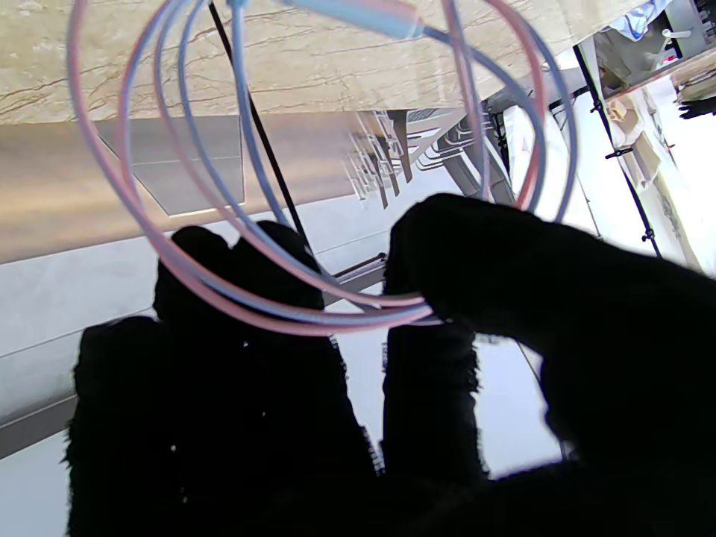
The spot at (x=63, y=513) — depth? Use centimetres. Approx. 35.8 cm.
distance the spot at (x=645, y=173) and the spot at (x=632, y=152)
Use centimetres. Approx. 16.9 cm.
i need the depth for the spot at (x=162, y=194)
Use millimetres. Approx. 494 mm.
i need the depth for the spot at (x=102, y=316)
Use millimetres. Approx. 414 mm.
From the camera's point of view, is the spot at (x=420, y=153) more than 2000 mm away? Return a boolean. False
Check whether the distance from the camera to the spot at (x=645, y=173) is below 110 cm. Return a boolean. False
